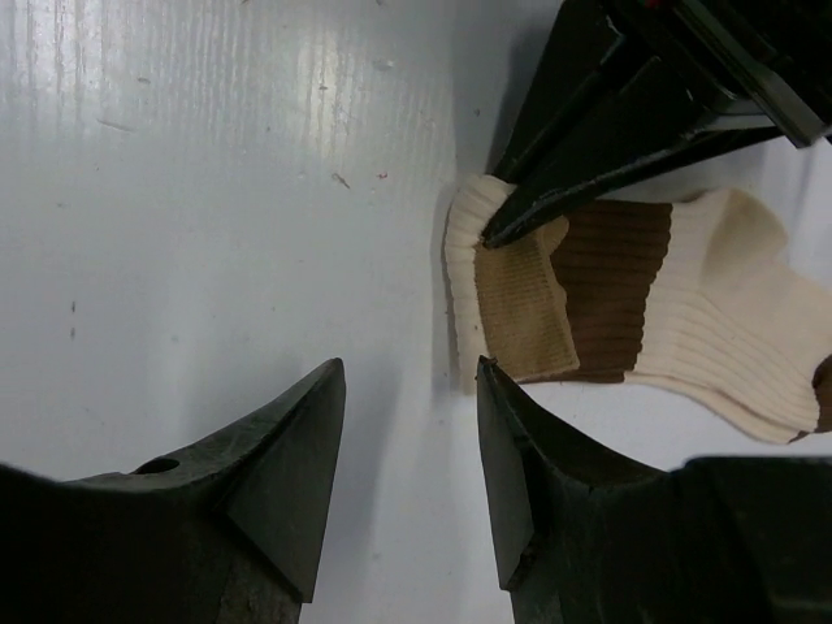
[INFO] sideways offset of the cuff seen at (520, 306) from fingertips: 39 mm right
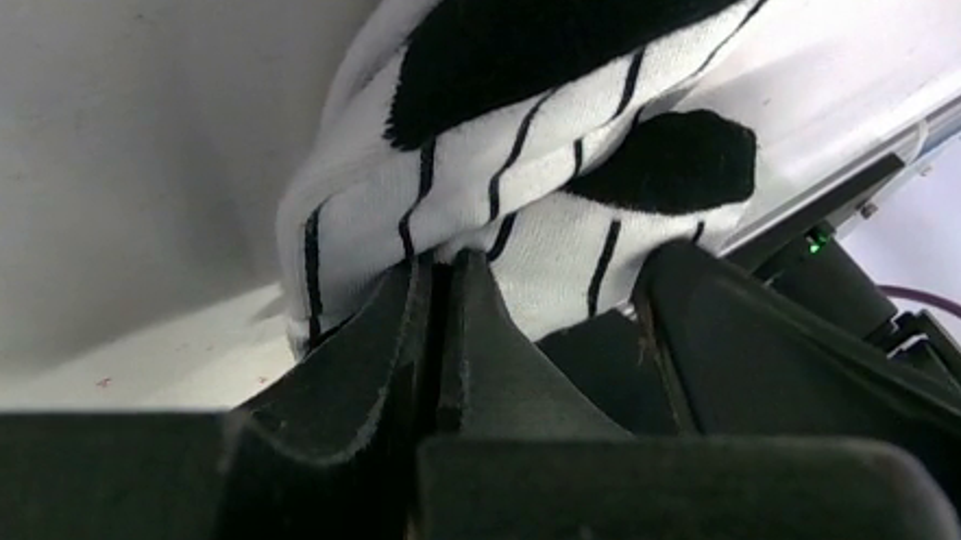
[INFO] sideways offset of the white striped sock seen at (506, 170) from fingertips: 9 mm right
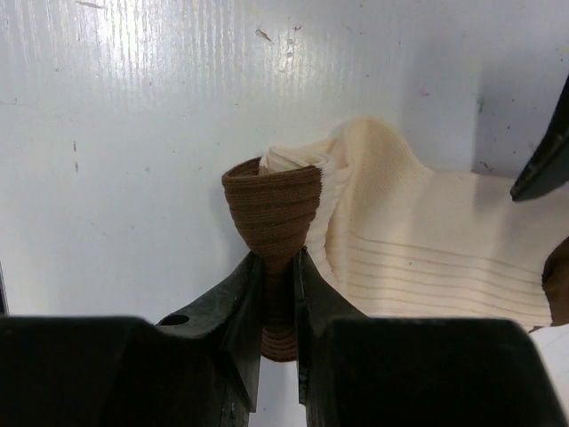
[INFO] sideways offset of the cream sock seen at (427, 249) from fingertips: 71 mm right
